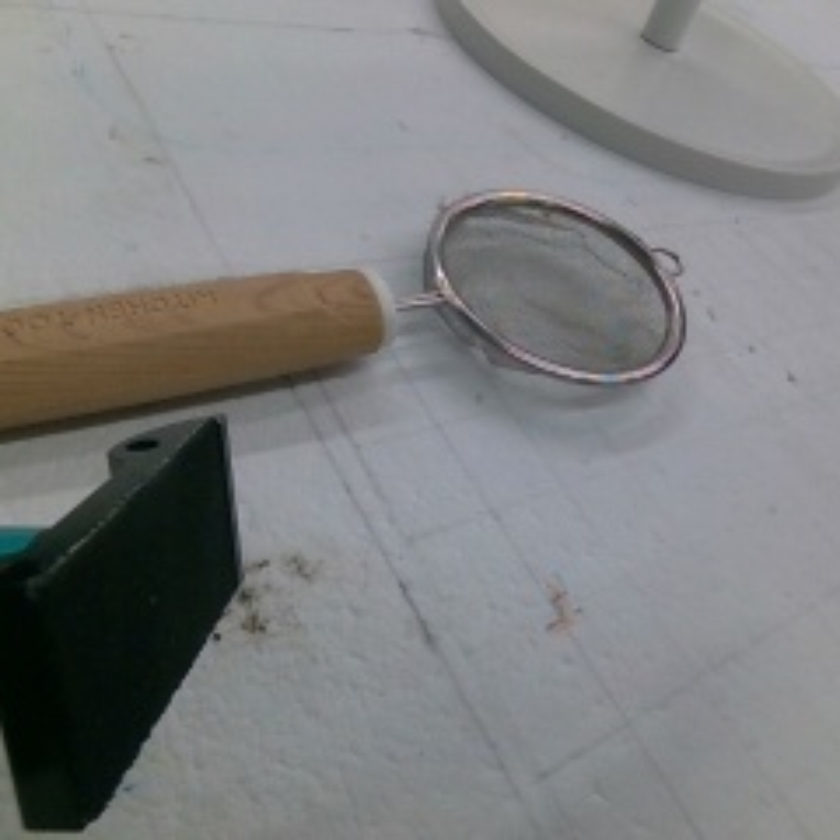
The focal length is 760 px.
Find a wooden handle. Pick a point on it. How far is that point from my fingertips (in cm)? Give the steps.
Where the fingertips would meet: at (548, 470), depth: about 11.4 cm
Wooden handle: at (26, 365), depth: about 12.7 cm
Ahead = object depth - fingertip depth = 12.7 - 11.4 = 1.3 cm
Right of the fingertips: about -8.6 cm
Down from the fingertips: about -1.7 cm
Distance = sqrt(ahead^2 + right^2 + down^2) = sqrt(1.3^2 + (-8.6)^2 + (-1.7)^2) = 8.9 cm
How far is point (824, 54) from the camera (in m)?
0.473
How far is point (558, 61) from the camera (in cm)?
29.7
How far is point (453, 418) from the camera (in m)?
0.171
